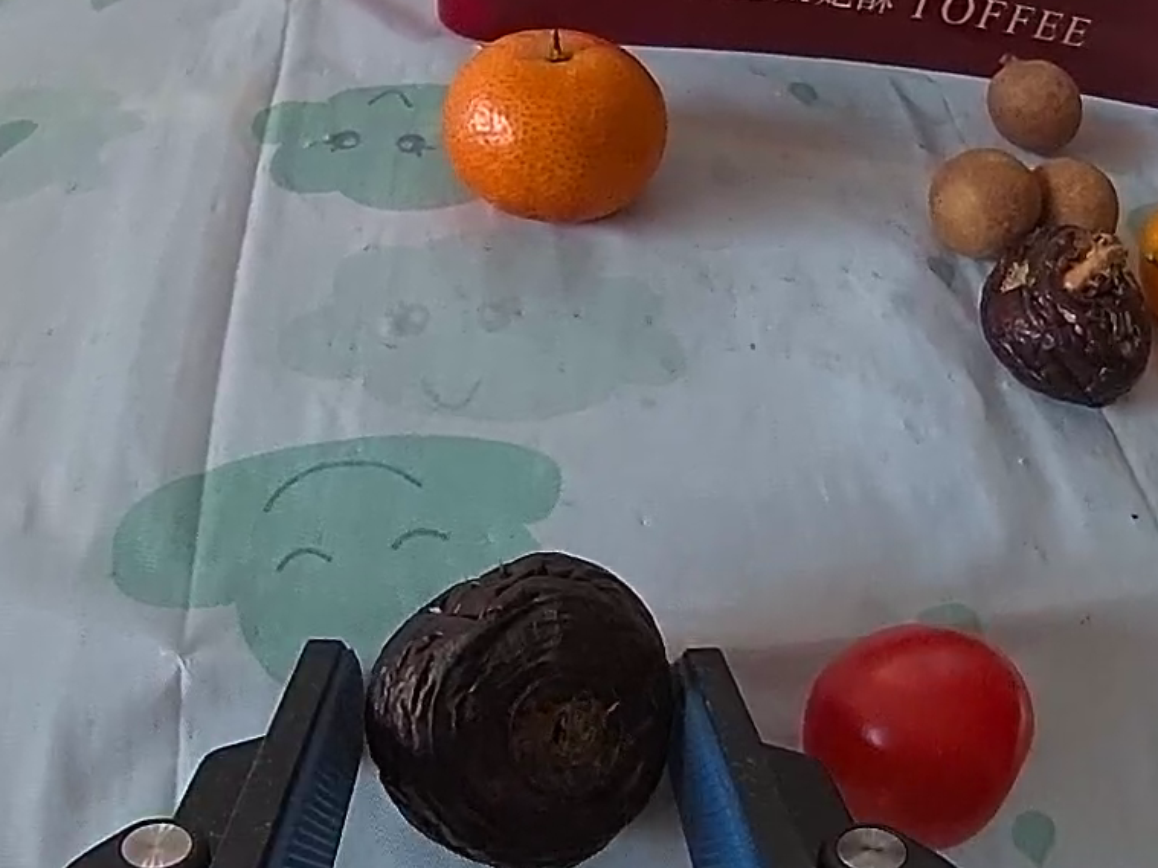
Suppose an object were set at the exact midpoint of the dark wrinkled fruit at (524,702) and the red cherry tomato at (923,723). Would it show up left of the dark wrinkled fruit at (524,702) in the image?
no
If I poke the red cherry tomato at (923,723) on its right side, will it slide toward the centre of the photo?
yes
